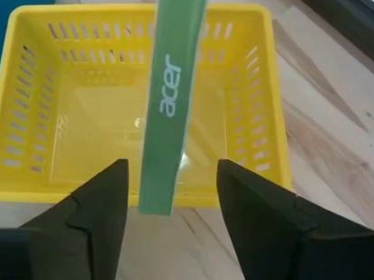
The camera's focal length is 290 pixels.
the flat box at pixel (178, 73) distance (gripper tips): 0.037 meters
